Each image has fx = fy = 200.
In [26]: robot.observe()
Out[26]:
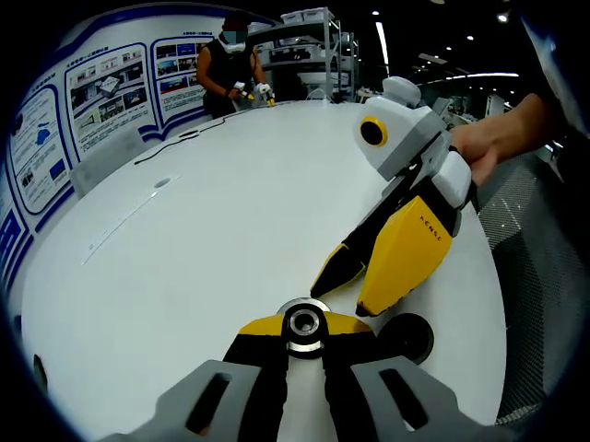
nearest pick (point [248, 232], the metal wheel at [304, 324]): The metal wheel at [304, 324]
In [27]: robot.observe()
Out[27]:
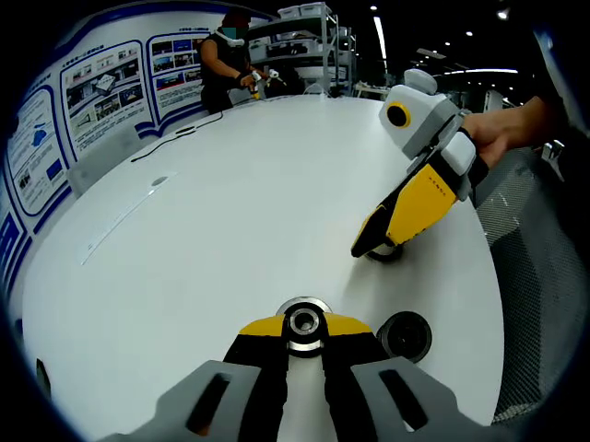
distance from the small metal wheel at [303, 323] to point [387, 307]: 71 millimeters
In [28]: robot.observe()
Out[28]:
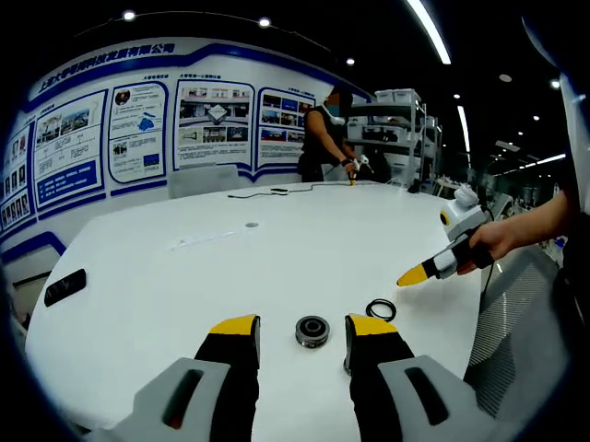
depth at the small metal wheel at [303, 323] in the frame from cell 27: 125 millimeters
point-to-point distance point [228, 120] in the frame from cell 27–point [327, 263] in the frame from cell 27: 824 millimeters
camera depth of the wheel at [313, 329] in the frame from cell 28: 210 millimeters
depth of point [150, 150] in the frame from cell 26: 664 millimeters
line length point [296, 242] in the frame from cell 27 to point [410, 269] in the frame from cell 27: 117 millimeters
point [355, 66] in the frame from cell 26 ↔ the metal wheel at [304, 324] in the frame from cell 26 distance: 3914 millimeters
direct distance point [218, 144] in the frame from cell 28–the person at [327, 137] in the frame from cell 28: 1262 millimeters
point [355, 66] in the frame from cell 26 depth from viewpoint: 2529 millimeters
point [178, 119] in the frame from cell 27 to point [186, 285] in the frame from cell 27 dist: 2410 millimeters
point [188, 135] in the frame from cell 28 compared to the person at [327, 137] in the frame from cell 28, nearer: The person at [327, 137] in the frame from cell 28
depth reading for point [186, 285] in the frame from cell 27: 162 millimeters
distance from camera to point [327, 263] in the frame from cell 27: 177 millimeters
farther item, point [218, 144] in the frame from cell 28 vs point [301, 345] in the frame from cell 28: Point [218, 144] in the frame from cell 28
